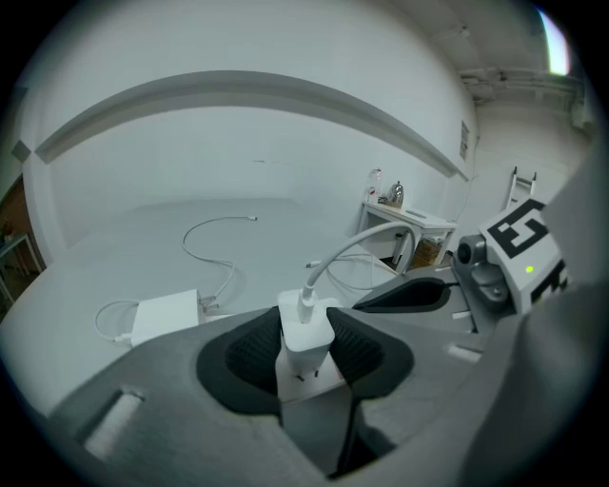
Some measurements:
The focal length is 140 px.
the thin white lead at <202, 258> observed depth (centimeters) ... 25.5
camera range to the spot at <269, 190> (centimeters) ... 93.5
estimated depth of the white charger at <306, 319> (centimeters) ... 8.9
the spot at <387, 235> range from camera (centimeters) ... 148.4
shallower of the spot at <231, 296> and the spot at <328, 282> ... spot at <231, 296>
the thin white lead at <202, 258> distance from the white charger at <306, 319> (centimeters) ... 26.7
